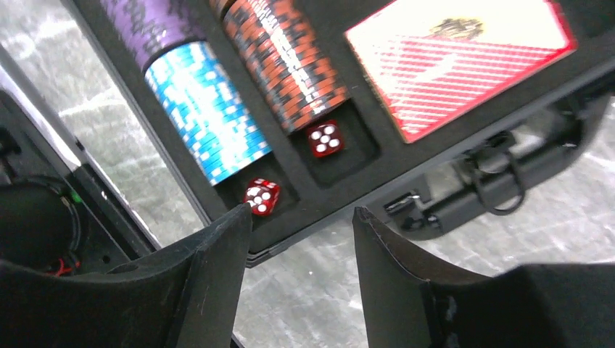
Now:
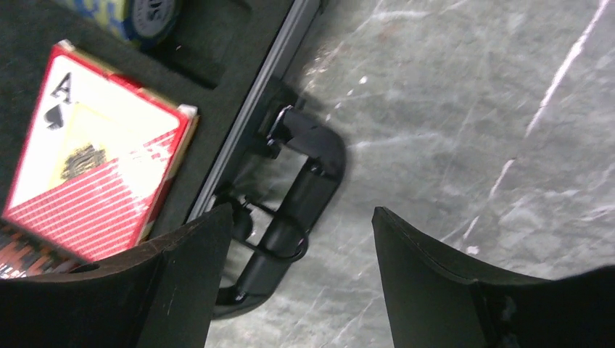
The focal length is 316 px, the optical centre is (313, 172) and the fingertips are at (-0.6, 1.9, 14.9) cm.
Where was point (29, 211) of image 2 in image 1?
[387, 40]
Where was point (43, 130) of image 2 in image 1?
out of view
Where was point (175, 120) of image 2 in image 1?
[563, 43]
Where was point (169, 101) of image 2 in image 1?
[569, 24]
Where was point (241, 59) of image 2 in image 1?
out of view
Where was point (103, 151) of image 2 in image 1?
[480, 32]
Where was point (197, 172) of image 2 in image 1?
[525, 93]
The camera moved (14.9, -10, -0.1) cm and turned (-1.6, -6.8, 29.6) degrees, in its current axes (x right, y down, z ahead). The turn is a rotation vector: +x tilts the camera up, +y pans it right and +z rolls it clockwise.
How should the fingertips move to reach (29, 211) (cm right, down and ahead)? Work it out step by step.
In image 1: (387, 40)
Lens distortion: small
Corrected for the turn = (387, 40) rotated by (1.6, 6.8, -29.6) degrees = (346, -3)
Shift in x = 346 - 29 = 317 px
Pixels from centre = 346 - 313 = 33 px
Depth = (focal length * move right - pixels from centre * move ahead) / shift = (316 * 14.9 - 33 * (-0.1)) / 317 = (4708.4 - (-3.3)) / 317 = 4711.7 / 317 = 14.9 cm
Right of the camera: about -13.6 cm
Down from the camera: about 1.9 cm
From the fingertips = (right, down, depth) - fingertips = (-13.6, 1.9, 14.9) - (-0.6, 1.9, 14.9) = (-13.0, 0.0, 0.0) cm
Between the fingers? no
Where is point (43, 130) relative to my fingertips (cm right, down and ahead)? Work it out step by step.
In image 1: out of view, so can't triangulate
Estimated depth: about 14.0 cm
Right of the camera = (x - centre x) * depth / focal length = (43 - 313) * 14.0 / 316 = -12.0 cm
Down from the camera = (y - centre y) * depth / focal length = (130 - 172) * 14.0 / 316 = -1.9 cm
From the fingertips = (right, down, depth) - fingertips = (-12.0, -1.9, 14.0) - (-0.6, 1.9, 14.9) = (-11.4, -3.8, -0.9) cm
Between the fingers? no
